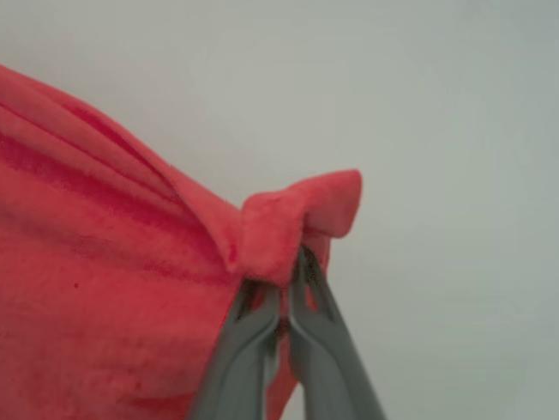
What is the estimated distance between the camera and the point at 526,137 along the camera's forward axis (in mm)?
244

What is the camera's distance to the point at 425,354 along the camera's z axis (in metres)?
0.298

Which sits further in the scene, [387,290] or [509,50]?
[387,290]

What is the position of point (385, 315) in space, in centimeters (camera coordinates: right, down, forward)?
(7.5, 7.5, 29.4)

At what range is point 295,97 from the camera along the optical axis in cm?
26.0

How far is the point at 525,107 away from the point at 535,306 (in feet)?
0.423

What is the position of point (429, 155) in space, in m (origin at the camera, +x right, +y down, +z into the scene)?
(0.091, -0.033, 0.257)

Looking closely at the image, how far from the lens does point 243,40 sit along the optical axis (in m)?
0.256

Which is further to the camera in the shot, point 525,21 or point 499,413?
point 499,413

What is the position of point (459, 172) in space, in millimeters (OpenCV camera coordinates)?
(109, -23, 257)

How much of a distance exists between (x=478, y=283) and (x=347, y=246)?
0.089 metres

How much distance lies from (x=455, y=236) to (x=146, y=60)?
8.87 inches

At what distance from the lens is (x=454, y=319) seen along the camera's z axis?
11.28 inches

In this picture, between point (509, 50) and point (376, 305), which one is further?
point (376, 305)

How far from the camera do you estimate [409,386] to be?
309 mm

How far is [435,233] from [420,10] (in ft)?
0.428

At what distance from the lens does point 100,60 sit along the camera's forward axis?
274mm

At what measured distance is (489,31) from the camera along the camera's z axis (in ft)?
0.765

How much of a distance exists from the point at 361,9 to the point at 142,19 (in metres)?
0.131

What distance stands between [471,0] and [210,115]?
0.531 ft

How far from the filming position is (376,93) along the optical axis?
0.252m
